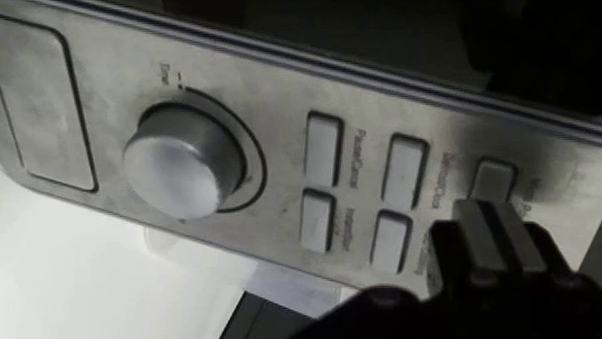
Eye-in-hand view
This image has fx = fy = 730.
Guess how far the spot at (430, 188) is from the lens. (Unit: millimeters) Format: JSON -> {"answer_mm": 182}
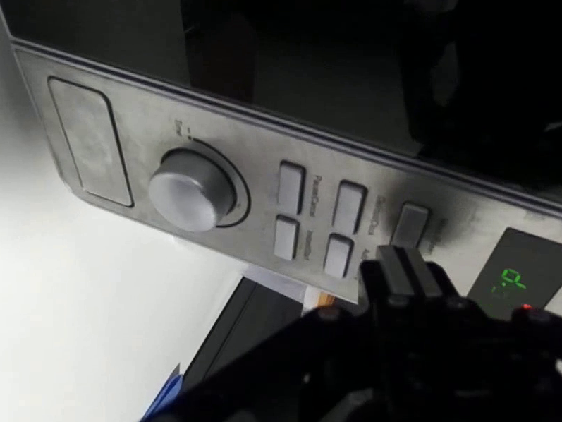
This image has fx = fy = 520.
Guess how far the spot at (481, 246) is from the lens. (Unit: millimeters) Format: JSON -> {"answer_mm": 163}
